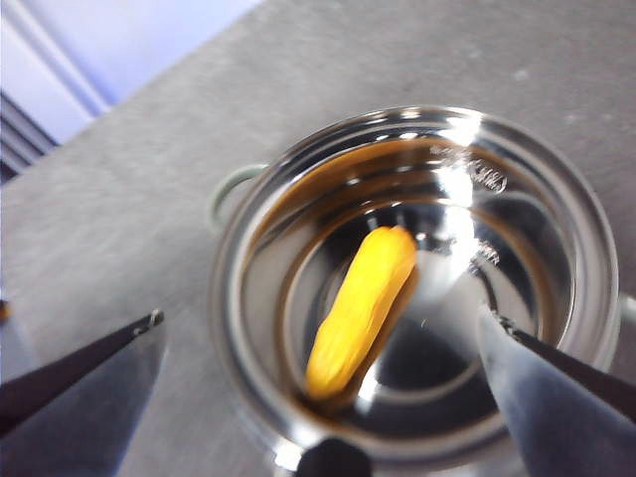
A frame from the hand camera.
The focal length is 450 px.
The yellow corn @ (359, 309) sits 12.0 inches from the camera.
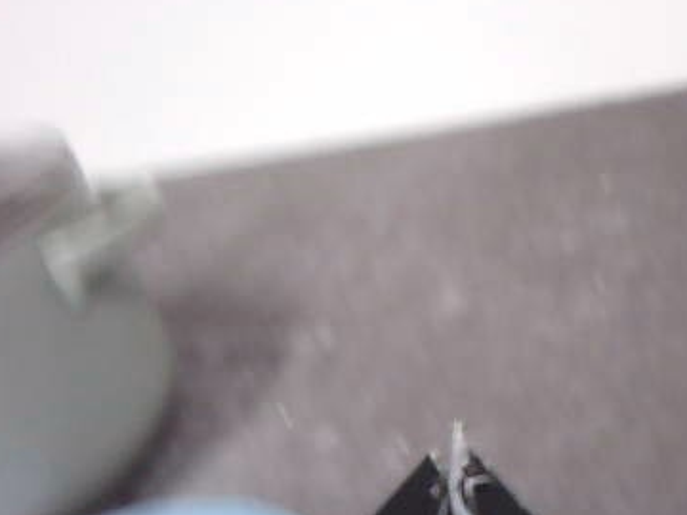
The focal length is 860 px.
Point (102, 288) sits 15.2 inches from the camera.
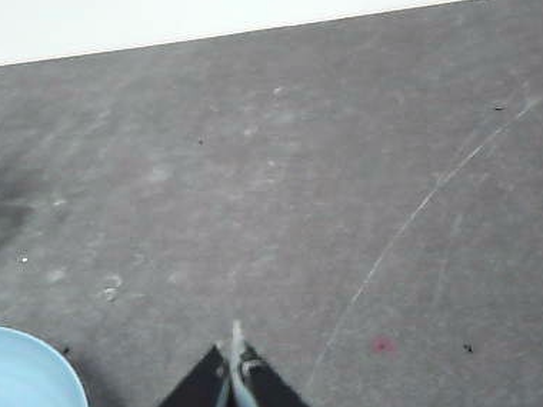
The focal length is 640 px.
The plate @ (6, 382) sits 11.7 inches from the camera.
